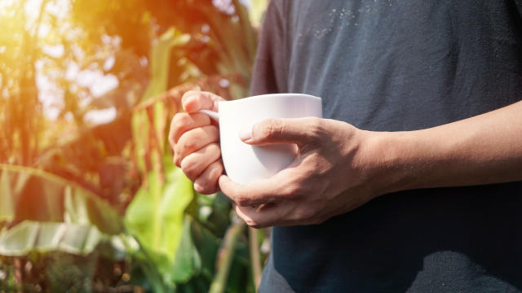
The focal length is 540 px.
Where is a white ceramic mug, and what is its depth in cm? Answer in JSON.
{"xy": [245, 118], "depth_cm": 46.5}
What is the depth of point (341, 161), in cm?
43.6
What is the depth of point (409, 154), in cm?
43.4
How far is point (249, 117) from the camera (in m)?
0.463
